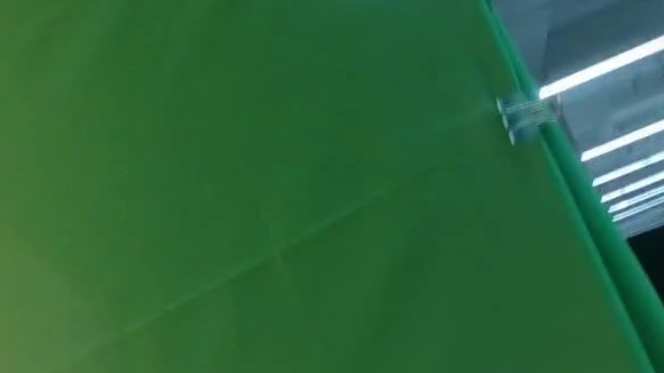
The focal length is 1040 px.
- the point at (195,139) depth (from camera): 737 mm
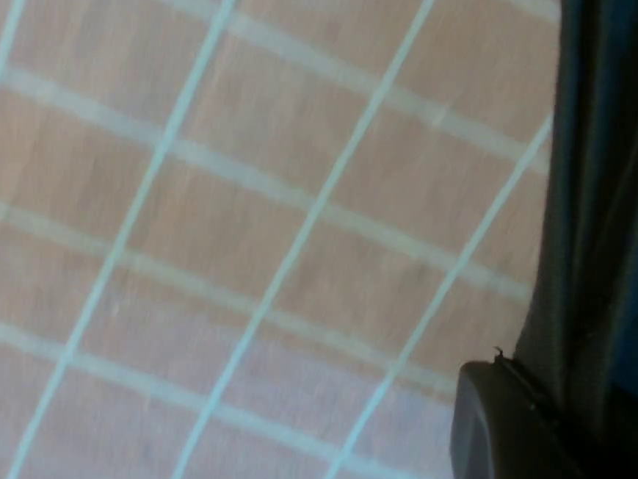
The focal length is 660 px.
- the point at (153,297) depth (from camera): 197 mm
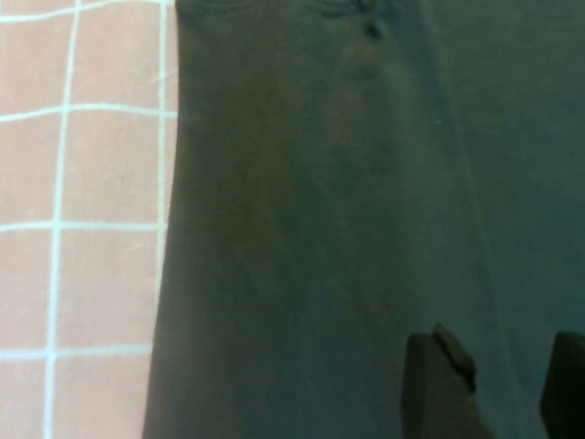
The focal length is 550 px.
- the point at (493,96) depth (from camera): 236 mm
